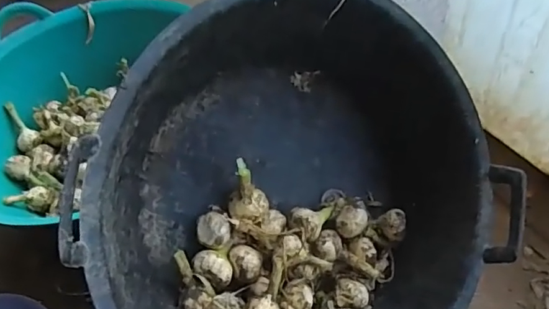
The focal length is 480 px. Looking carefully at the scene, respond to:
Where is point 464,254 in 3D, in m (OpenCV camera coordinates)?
(0.274, 0.145, 0.664)

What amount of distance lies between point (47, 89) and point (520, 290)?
3.487ft

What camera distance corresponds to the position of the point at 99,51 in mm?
1180

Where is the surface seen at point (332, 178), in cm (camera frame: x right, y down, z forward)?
(9.9, 4.2, 79.3)

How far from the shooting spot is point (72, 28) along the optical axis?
3.709ft

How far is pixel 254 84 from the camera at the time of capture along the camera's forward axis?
75.3 cm

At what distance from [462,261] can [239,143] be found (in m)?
0.375

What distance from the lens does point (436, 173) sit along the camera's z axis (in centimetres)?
71.4

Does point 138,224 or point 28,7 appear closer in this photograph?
point 138,224

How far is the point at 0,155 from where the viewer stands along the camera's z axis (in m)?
1.035

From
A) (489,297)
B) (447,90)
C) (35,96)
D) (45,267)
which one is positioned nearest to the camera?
(447,90)

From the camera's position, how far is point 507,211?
0.627m

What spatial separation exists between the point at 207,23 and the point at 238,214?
0.858 ft

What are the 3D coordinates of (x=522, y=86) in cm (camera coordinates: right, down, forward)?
(41.7, -11.1, 79.4)

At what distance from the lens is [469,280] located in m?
0.633

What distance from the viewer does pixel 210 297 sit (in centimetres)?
66.8

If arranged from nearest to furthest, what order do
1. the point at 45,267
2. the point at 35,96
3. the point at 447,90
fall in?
the point at 447,90 < the point at 45,267 < the point at 35,96

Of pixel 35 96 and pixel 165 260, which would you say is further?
pixel 35 96

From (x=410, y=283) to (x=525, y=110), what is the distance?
0.362 metres

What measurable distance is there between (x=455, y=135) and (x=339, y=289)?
28.4cm

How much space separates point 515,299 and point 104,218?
630 mm

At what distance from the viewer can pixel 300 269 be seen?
71.0cm
